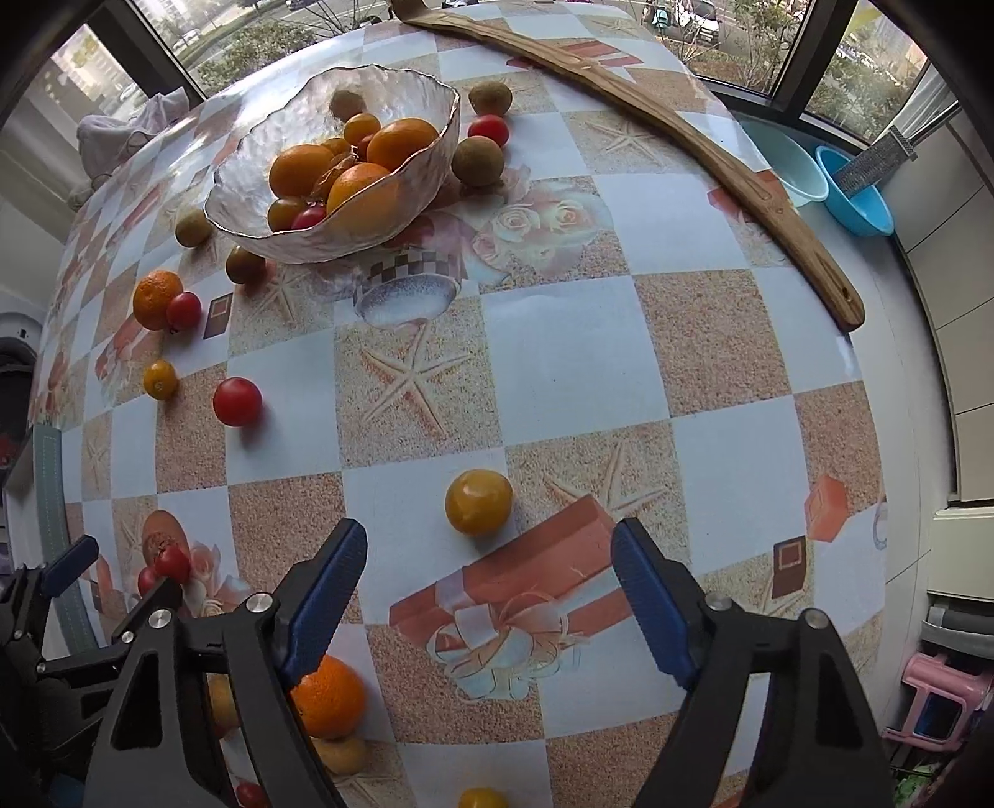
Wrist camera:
Side to side, the width of the yellow-green tomato at pixel 478,498 is about 2 cm.
The distance from the small red tomato at pixel 491,127 to the long wooden stick at pixel 768,209 is 15 cm.
